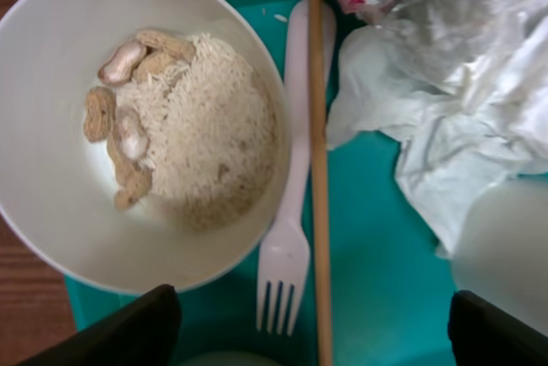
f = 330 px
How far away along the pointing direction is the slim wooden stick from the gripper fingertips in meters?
The slim wooden stick is 0.092 metres ahead.

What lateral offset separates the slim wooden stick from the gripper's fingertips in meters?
Best guess: 0.001 metres right.

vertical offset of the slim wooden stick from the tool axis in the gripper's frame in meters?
That's 0.071 metres up, gripper frame.

